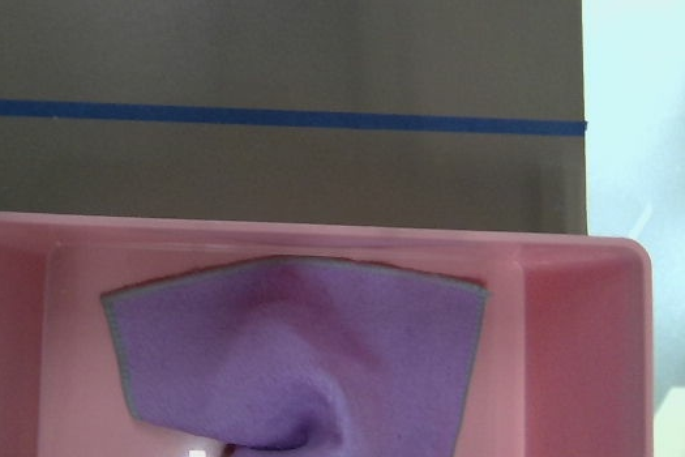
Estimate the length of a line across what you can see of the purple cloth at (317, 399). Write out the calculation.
Actual size: about 20.6 cm
Endpoints: (127, 399), (465, 399)
Apparent size = 465 - 127 = 338 px
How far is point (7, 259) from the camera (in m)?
0.30
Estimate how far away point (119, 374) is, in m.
0.36
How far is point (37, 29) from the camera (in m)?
0.37
